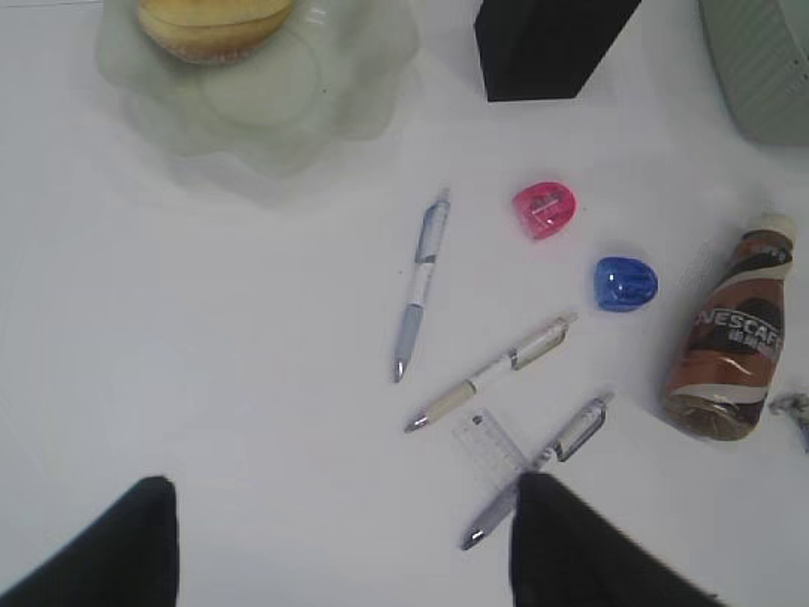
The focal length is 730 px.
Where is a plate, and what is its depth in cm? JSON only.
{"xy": [319, 85], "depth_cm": 54.9}
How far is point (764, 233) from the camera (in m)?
0.508
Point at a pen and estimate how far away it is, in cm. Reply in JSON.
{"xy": [435, 220], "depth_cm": 52.2}
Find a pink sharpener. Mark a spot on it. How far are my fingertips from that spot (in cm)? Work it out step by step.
Where the fingertips would meet: at (345, 528), depth ≈ 12.0 cm
Pink sharpener: at (545, 205), depth ≈ 52.5 cm
Ahead = object depth - fingertip depth = 52.5 - 12.0 = 40.5 cm
Right of the fingertips ≈ 15.0 cm
Down from the fingertips ≈ -12.3 cm
Distance = √(ahead² + right² + down²) = √(40.5² + 15.0² + (-12.3)²) = 44.9 cm
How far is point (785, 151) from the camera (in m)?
0.573
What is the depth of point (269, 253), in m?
0.513
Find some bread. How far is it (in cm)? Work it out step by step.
Location: (202, 30)
Edges: (145, 32), (274, 32)
Size in the image = 274 - 145 = 129 px
Physical size ≈ 9.0 cm
Depth = focal length × physical size / size in the image = 730 × 9.0 / 129 = 50.9 cm
